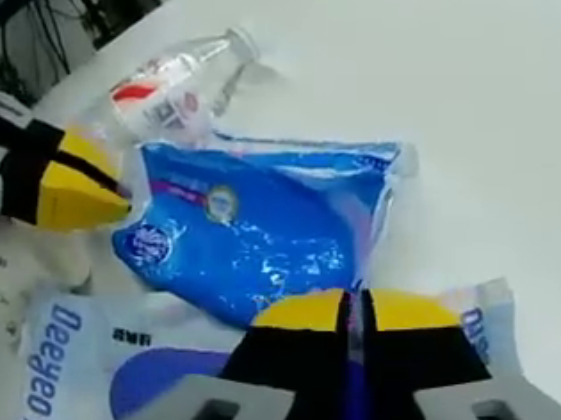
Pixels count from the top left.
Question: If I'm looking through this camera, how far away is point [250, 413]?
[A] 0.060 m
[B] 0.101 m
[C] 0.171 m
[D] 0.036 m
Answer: A

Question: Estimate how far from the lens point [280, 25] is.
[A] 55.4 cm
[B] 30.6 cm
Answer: B

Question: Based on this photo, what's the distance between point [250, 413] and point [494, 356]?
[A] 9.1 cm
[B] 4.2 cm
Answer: A

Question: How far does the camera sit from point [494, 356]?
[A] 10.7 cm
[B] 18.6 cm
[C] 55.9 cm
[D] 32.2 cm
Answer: A

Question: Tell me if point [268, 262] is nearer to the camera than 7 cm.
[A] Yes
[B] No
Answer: B

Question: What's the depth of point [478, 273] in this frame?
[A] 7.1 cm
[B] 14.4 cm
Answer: B

